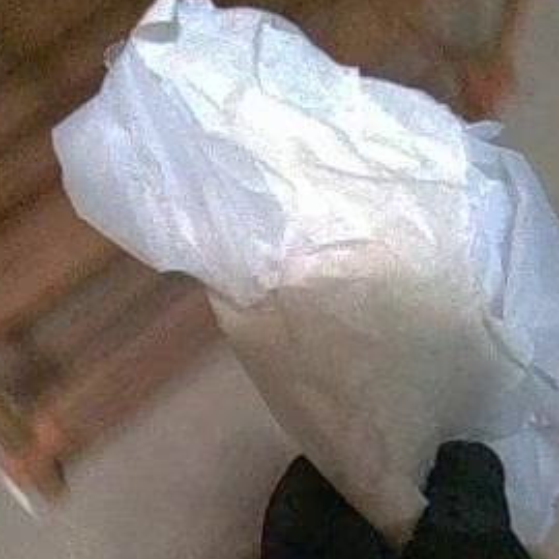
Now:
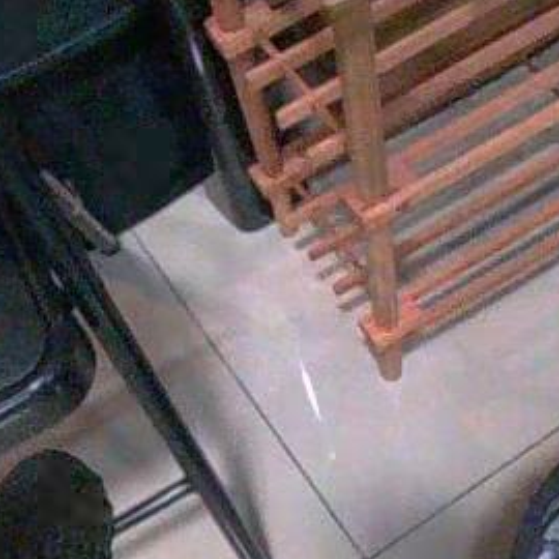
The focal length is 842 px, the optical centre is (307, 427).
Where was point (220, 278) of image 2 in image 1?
out of view
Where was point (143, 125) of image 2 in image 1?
out of view
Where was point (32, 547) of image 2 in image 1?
on the gripper
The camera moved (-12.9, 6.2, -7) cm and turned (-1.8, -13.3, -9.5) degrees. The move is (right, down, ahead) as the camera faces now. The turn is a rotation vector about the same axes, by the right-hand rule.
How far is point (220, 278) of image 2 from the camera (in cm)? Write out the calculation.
Match in image 1: out of view, so can't triangulate
Depth by eye: about 86.1 cm
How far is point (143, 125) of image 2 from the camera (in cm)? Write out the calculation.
Match in image 1: out of view, so can't triangulate
Depth by eye: about 81.3 cm
